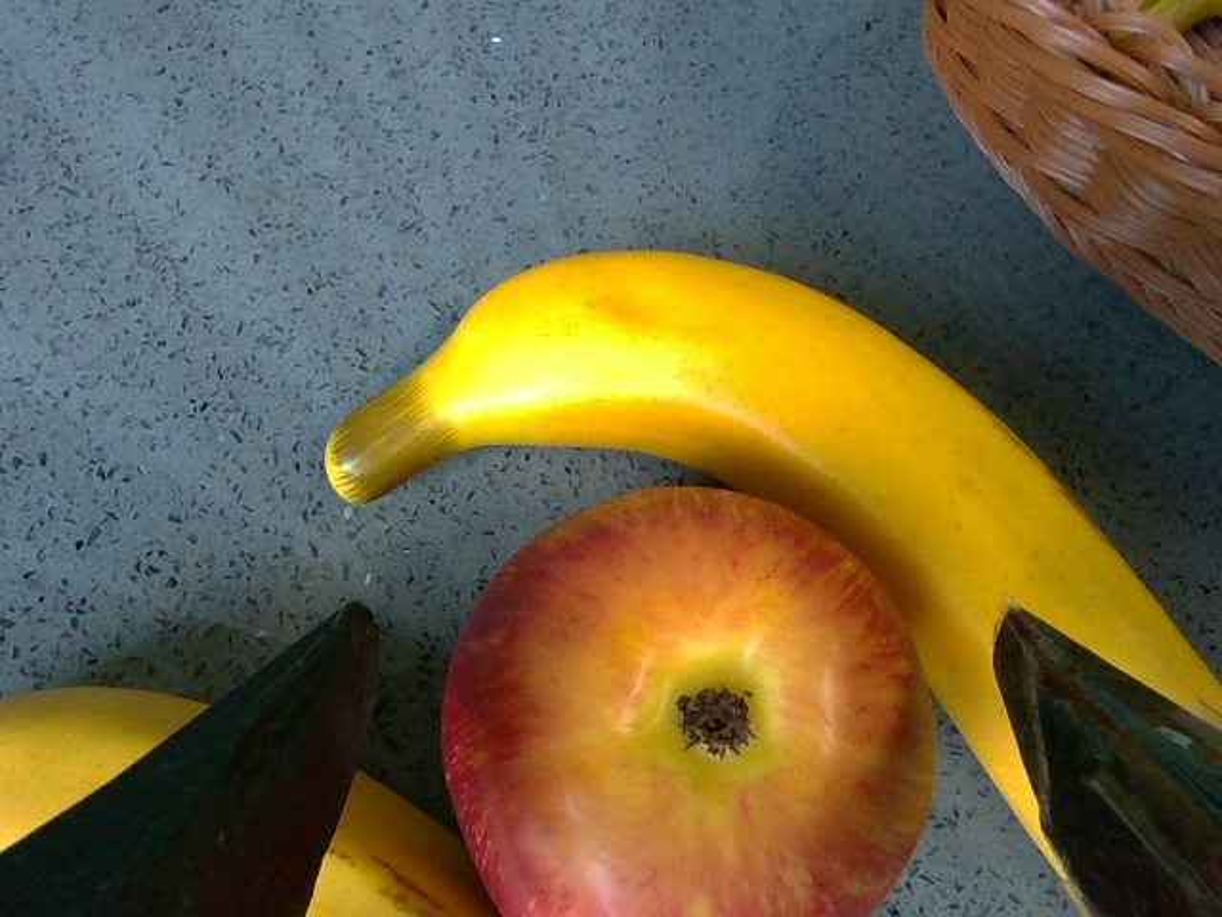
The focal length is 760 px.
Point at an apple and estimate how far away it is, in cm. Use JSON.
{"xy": [690, 730], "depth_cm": 9.2}
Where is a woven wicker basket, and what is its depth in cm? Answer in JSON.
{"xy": [1089, 100], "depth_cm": 13.6}
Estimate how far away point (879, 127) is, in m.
0.21
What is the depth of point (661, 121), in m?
0.21
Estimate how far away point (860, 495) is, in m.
0.14
